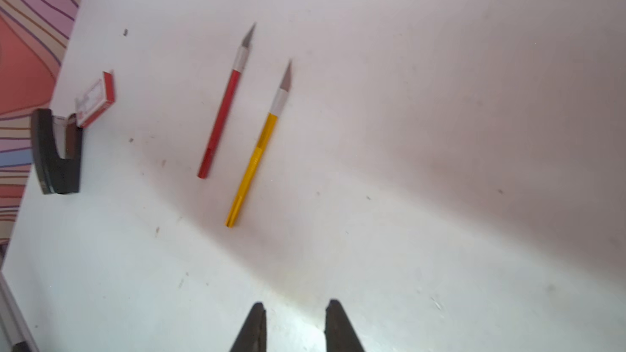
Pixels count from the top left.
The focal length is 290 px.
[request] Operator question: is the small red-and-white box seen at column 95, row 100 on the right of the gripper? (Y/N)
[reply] N
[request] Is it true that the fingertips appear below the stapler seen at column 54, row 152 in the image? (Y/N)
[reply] Y
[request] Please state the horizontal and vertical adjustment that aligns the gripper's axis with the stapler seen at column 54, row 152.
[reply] Left 0.301 metres, then down 0.066 metres
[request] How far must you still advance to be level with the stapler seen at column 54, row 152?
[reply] Approximately 0.249 metres
